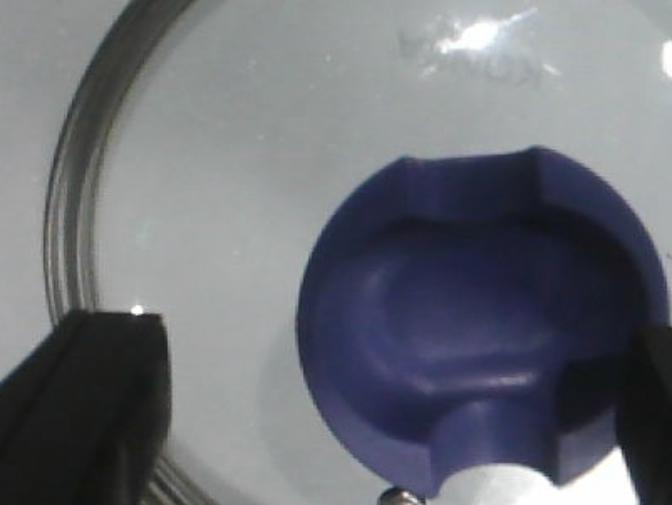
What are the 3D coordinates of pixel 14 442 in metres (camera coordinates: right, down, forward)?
(-0.031, 0.018, 0.084)

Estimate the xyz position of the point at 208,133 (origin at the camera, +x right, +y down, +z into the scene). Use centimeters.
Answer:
(-3.0, -2.8, 19.2)

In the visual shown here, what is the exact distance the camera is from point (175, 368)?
0.20 metres

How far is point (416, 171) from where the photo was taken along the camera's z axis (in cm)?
13.7

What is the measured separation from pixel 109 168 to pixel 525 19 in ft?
0.34

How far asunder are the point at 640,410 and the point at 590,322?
4.8 centimetres

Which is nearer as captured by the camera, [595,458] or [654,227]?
[595,458]

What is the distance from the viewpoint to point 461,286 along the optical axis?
0.15 meters

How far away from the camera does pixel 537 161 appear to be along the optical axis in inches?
5.35

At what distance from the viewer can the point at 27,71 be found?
18.7 cm

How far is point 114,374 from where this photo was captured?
9.4cm

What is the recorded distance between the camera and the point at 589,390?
0.469 feet

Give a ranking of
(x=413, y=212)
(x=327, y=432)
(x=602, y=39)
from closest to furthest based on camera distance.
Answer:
(x=413, y=212) → (x=602, y=39) → (x=327, y=432)

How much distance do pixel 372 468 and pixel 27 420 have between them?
70 millimetres

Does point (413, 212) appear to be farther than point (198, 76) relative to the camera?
No

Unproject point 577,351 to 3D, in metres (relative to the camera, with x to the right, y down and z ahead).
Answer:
(0.043, 0.018, 0.145)

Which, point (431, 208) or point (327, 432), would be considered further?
point (327, 432)

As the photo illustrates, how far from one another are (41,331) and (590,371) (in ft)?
0.41

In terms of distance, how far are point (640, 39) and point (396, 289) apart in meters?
0.09

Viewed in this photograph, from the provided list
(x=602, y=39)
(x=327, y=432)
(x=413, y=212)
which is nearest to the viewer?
(x=413, y=212)

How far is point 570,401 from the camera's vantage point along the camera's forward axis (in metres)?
0.14

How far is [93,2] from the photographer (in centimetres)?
18.4
